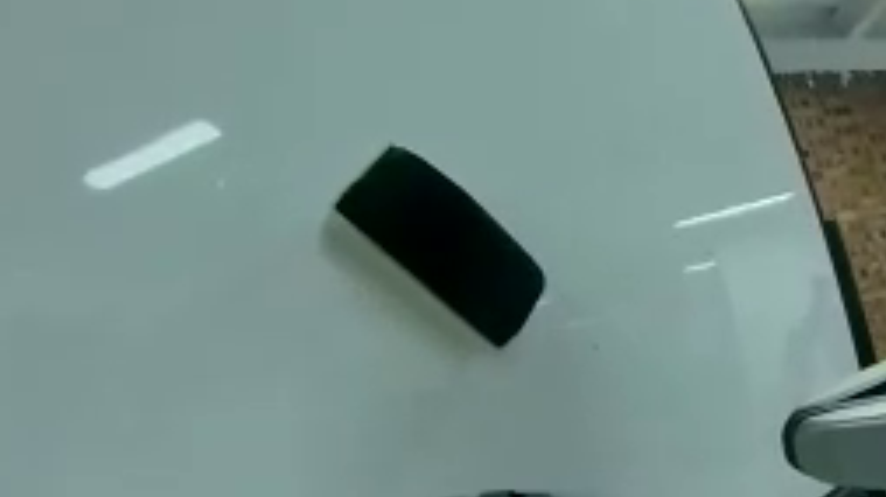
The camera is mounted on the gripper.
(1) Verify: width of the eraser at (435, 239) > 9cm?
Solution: No.
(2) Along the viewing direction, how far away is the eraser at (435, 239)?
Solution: Its depth is about 0.277m.
